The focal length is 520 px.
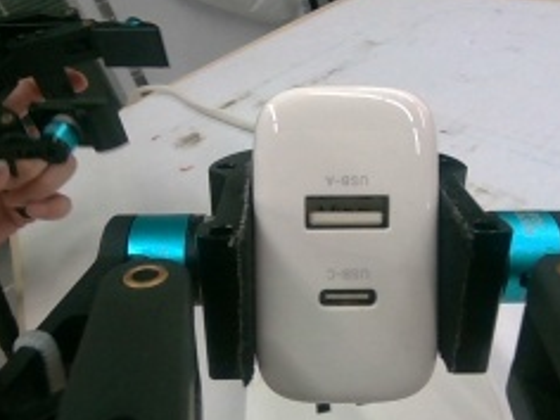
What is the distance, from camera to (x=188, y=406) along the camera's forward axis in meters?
0.055

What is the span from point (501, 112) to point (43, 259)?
344mm

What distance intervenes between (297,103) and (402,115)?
19mm

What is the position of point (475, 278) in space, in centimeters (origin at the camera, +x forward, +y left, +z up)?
(8.5, -3.3, -1.1)

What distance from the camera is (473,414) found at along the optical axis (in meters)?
0.156

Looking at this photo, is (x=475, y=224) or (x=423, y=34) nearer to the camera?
(x=475, y=224)

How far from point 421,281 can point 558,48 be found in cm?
37.2

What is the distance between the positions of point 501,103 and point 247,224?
12.30 inches

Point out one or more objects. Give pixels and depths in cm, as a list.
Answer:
- white charger (347, 236): 9.6 cm

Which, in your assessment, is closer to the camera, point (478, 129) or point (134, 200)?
point (478, 129)

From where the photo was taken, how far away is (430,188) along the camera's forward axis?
0.095m

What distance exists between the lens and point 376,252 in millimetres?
96

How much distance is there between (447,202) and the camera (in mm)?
95

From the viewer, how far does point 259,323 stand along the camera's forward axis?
0.098 m

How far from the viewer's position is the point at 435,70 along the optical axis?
16.90 inches

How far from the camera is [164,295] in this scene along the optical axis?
0.239ft

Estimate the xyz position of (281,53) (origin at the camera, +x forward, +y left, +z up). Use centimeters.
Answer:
(59.8, -0.2, 18.0)
